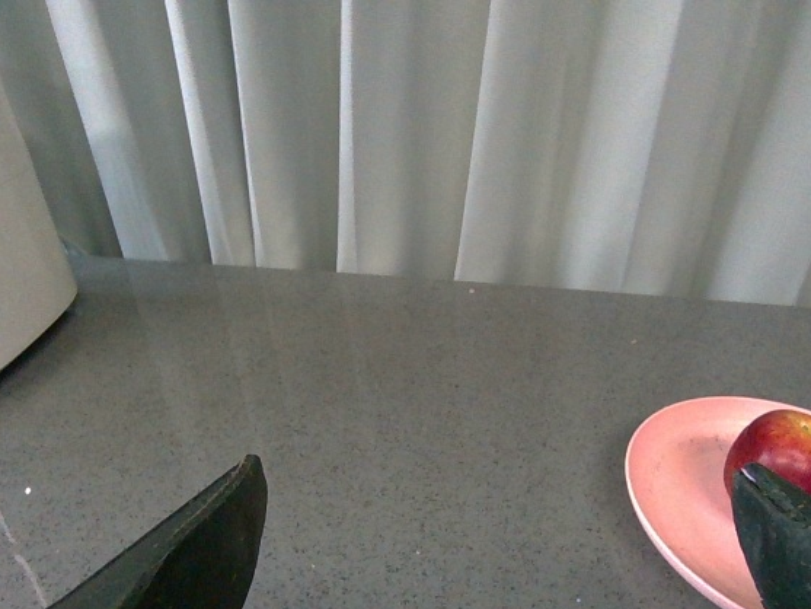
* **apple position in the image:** <792, 455>
